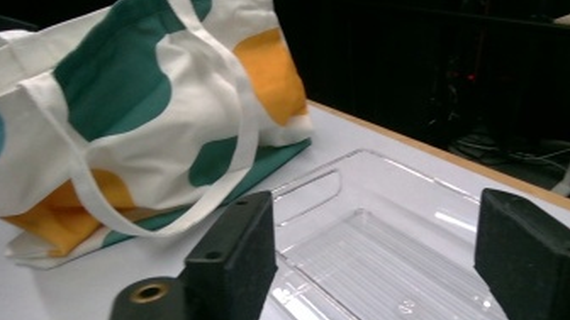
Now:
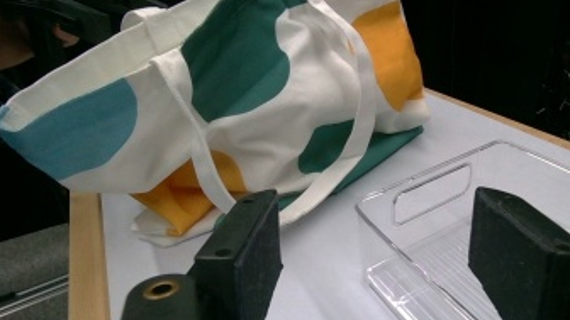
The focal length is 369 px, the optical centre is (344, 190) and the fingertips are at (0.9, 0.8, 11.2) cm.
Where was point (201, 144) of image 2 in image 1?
[79, 164]
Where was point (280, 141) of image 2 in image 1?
[167, 157]
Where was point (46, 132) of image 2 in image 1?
out of view
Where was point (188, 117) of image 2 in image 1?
[64, 138]
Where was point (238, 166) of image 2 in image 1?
[124, 183]
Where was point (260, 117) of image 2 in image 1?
[144, 135]
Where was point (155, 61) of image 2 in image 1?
[23, 85]
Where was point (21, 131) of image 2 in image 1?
out of view
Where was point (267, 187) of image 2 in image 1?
[157, 201]
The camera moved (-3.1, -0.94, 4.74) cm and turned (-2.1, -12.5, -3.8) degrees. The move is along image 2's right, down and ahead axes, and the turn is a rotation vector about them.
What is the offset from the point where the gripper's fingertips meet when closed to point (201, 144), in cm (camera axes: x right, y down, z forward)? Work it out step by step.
Same point in image 1: (79, 164)
Lens distortion: small, but the shift is too small to rely on once the turn is undone
Depth ≈ 26.9 cm
Right of the camera = (x - centre x) * depth / focal length = (201 - 344) * 26.9 / 369 = -10.4 cm
Down from the camera = (y - centre y) * depth / focal length = (144 - 190) * 26.9 / 369 = -3.4 cm
Offset = (right, down, depth) - fingertips = (-10.4, -3.4, 26.9) - (0.9, 0.8, 11.2) = (-11.3, -4.2, 15.7) cm
Between the fingers? no
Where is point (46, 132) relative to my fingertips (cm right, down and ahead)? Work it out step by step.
Same point in image 1: out of view, so can't triangulate
Depth ≈ 24.6 cm
Right of the camera ≈ -20.1 cm
Down from the camera ≈ -3.9 cm
Offset = (right, down, depth) - fingertips = (-20.1, -3.9, 24.6) - (0.9, 0.8, 11.2) = (-21.0, -4.7, 13.4) cm
Between the fingers? no
